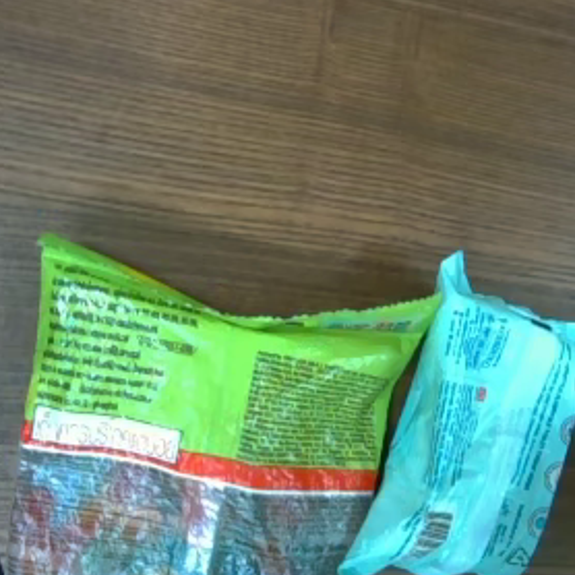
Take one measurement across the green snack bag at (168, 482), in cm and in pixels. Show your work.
Physical size ≈ 12.2 cm
Edges: (21, 462), (365, 511)
Apparent size = √((365 − 21)² + (511 − 462)²) = 347 px
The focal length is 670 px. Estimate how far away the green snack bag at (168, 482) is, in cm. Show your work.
Distance from the camera = focal length × physical size ÷ apparent size = 670 × 12.2 ÷ 347 = 23.6 cm
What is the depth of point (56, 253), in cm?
22.1
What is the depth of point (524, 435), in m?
0.26
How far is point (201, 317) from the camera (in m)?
0.23
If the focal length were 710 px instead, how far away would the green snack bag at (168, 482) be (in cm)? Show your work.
Distance from the camera = focal length × physical size ÷ apparent size = 710 × 12.2 ÷ 347 = 25.0 cm
